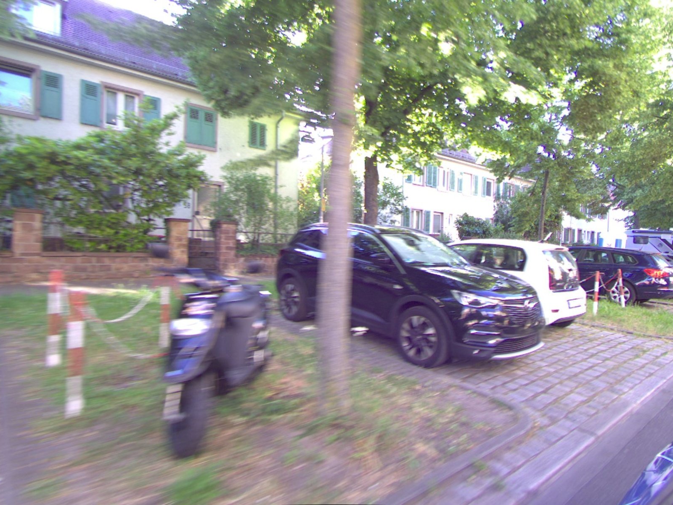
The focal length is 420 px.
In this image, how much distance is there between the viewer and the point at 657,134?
433 inches

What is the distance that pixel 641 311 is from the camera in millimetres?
8965

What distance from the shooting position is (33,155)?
28.6 ft

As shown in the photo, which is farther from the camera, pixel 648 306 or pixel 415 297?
pixel 648 306

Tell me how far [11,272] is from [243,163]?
7.98 metres

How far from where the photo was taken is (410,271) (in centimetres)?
515

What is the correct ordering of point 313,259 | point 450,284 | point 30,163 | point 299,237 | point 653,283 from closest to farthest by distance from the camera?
point 450,284, point 313,259, point 299,237, point 30,163, point 653,283

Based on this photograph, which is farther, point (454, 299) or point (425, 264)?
point (425, 264)

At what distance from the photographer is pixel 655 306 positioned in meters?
9.73

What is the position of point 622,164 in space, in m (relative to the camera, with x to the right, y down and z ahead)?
(8.53, -2.52, 12.45)

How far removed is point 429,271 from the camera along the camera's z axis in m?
4.92

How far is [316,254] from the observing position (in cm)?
644

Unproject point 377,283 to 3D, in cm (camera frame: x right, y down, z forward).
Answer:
(53, 39, 533)

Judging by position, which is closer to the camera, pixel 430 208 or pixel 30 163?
pixel 30 163

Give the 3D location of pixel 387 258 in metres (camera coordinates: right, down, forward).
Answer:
(0.65, 0.07, 5.30)

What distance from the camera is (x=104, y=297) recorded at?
734cm

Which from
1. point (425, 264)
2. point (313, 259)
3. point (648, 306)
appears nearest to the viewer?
point (425, 264)

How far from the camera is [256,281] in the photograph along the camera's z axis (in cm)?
370

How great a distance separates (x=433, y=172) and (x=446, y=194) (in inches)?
72.8

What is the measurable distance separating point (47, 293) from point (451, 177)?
2343cm

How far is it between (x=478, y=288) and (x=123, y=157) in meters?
8.94

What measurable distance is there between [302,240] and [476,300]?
10.7 feet

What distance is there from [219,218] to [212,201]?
915 mm
